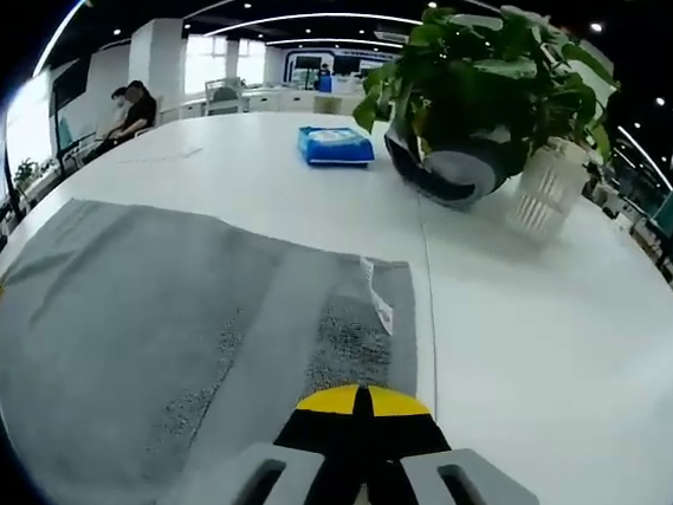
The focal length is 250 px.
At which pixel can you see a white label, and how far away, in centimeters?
(377, 300), 16.8 centimeters

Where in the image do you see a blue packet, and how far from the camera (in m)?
(335, 146), 0.356 m

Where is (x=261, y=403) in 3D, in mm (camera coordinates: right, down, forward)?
(-40, 76, 106)

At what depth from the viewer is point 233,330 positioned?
0.459 ft

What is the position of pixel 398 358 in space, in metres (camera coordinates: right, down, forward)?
(0.035, 0.062, 0.133)

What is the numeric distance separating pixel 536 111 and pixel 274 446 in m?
0.324

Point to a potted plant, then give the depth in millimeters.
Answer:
(478, 86), 168 millimeters

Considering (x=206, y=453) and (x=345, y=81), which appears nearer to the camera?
(x=206, y=453)

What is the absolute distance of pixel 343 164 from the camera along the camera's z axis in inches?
15.02

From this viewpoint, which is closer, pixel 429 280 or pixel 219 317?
pixel 219 317

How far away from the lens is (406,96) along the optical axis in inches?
8.90

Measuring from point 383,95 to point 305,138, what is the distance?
148 millimetres

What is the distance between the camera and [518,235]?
0.874 ft

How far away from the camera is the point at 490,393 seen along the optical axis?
11.1 centimetres

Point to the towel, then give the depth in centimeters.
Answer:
(147, 310), 14.1 centimeters

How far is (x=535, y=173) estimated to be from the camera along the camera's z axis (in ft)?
0.705

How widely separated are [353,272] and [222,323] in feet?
0.331

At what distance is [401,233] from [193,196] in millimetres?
256

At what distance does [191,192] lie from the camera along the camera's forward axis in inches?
11.34

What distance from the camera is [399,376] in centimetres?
12.4

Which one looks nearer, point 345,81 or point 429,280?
point 429,280
